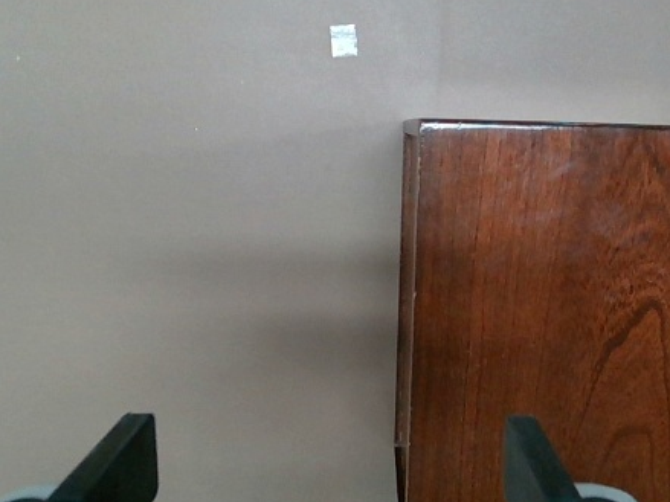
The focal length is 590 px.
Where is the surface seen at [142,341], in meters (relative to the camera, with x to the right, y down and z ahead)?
(-0.196, 0.091, 0.623)

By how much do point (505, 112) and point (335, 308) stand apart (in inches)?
10.17

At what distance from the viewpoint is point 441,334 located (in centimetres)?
38.7

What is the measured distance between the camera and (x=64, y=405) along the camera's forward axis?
0.64 metres

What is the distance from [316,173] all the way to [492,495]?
323 mm

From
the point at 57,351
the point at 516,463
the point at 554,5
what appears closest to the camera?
the point at 516,463

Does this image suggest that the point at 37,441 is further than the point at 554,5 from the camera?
Yes

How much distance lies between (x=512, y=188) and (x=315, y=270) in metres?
0.27

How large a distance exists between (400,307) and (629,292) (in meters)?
0.24

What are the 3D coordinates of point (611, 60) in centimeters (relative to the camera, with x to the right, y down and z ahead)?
(26.6, -18.4, 54.3)

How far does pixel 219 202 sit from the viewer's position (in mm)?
590

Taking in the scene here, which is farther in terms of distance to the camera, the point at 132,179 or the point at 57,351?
the point at 57,351

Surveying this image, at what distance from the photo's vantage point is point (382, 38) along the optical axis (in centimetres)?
55.1

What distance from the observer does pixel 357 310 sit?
1.983 feet

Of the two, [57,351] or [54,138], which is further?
[57,351]

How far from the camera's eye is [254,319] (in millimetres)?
612

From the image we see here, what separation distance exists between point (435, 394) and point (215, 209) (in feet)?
0.99

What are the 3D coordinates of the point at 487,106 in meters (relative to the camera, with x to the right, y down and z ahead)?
(0.148, -0.141, 0.558)

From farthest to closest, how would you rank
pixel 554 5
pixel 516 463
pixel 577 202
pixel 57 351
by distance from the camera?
pixel 57 351 > pixel 554 5 > pixel 577 202 > pixel 516 463

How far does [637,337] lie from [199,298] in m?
0.41

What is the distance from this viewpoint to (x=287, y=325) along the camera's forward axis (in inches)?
24.06

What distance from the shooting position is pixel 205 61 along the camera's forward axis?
22.19 inches

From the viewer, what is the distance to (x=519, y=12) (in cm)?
53.9
